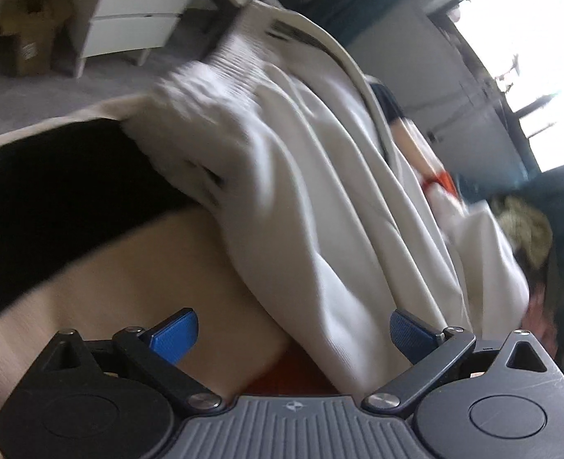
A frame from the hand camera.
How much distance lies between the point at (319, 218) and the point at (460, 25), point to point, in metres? about 1.813 m
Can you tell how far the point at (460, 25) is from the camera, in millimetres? about 1232 mm
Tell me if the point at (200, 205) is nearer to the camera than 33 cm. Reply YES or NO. YES
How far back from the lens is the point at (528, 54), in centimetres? about 108.7 cm
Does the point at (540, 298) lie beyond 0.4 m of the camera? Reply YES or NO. YES
